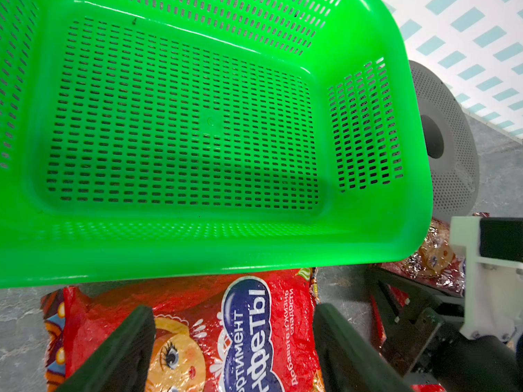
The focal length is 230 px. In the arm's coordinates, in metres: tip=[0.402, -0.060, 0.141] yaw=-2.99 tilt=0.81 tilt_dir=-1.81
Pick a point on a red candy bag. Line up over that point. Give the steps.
Red candy bag: pixel (235, 342)
Going straight down, the gripper lands at: (186, 291)
Offset right in the image ≈ 0.037 m
Offset up in the image ≈ -0.034 m
Image right, in the arm's axes = (cos(yaw), sin(yaw)) = (cos(-2.99), sin(-2.99)) = (-0.989, -0.151)
Image up, in the arm's axes = (-sin(yaw), cos(yaw)) = (0.151, -0.989)
Move = offset right · image right + offset up · image up = 0.037 · (-0.989, -0.151) + (-0.034) · (0.151, -0.989) = (-0.042, 0.028) m
Goal = tip + move = (0.402, -0.060) + (-0.042, 0.028) = (0.360, -0.032) m
Length of the move = √((-0.042)² + 0.028²) = 0.050 m
Already lined up (within 0.02 m)? 0.050 ≥ 0.02, so no
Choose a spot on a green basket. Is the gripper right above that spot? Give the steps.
Green basket: pixel (149, 131)
Going straight down, the gripper lands at: (186, 291)
Offset right in the image ≈ -0.035 m
Offset up in the image ≈ 0.134 m
Image right, in the arm's axes = (cos(yaw), sin(yaw)) = (cos(-2.99), sin(-2.99)) = (-0.989, -0.151)
Image up, in the arm's axes = (-sin(yaw), cos(yaw)) = (0.151, -0.989)
Move = offset right · image right + offset up · image up = -0.035 · (-0.989, -0.151) + 0.134 · (0.151, -0.989) = (0.055, -0.127) m
Goal = tip + move = (0.402, -0.060) + (0.055, -0.127) = (0.457, -0.187) m
Length of the move = √(0.055² + (-0.127)²) = 0.138 m
Lined up (within 0.02 m)? 0.138 ≥ 0.02, so no
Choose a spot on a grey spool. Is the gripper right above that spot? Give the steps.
Grey spool: pixel (449, 137)
Going straight down, the gripper lands at: (186, 291)
Offset right in the image ≈ 0.328 m
Offset up in the image ≈ 0.161 m
Image right, in the arm's axes = (cos(yaw), sin(yaw)) = (cos(-2.99), sin(-2.99)) = (-0.989, -0.151)
Image up, in the arm's axes = (-sin(yaw), cos(yaw)) = (0.151, -0.989)
Move = offset right · image right + offset up · image up = 0.328 · (-0.989, -0.151) + 0.161 · (0.151, -0.989) = (-0.300, -0.209) m
Goal = tip + move = (0.402, -0.060) + (-0.300, -0.209) = (0.102, -0.269) m
Length of the move = √((-0.300)² + (-0.209)²) = 0.366 m
Lined up (within 0.02 m)? 0.366 ≥ 0.02, so no
